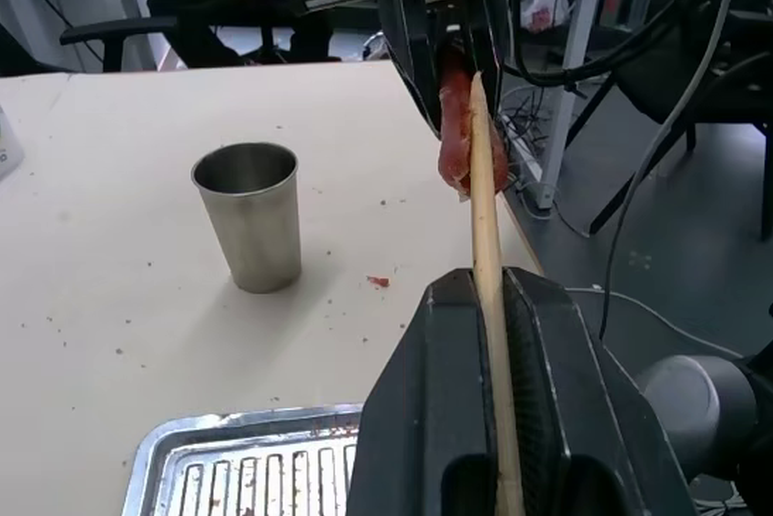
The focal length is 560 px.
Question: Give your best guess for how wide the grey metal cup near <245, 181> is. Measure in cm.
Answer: Something like 5.2 centimetres.

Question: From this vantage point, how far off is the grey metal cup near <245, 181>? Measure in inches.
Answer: Maybe 14.4 inches.

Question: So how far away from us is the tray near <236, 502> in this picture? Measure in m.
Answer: Approximately 0.249 metres.

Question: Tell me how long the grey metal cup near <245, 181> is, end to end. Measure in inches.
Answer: 3.8 inches or so.

